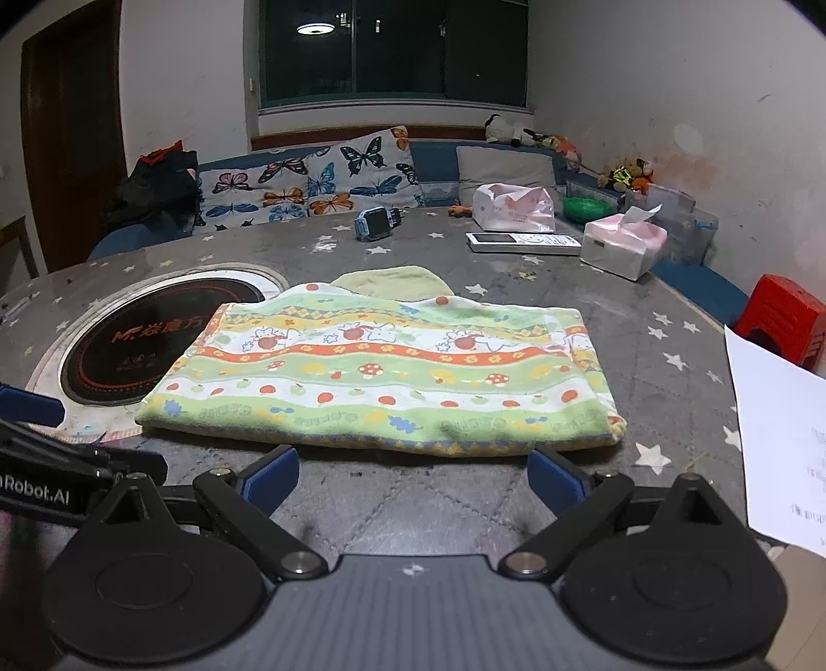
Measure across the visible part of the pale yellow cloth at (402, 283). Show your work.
Real size ≈ 10.8 cm
Edges: (332, 283), (446, 283)
Size in pixels = 446 - 332 = 114 px
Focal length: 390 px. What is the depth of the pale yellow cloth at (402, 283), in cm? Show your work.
Distance from the camera = focal length × real size / size in pixels = 390 × 10.8 / 114 = 36.9 cm
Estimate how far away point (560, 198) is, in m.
2.012
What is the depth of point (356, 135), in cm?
209.6
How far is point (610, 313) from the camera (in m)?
0.344
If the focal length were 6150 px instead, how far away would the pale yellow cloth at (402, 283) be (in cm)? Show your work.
Distance from the camera = focal length × real size / size in pixels = 6150 × 10.8 / 114 = 582.6 cm
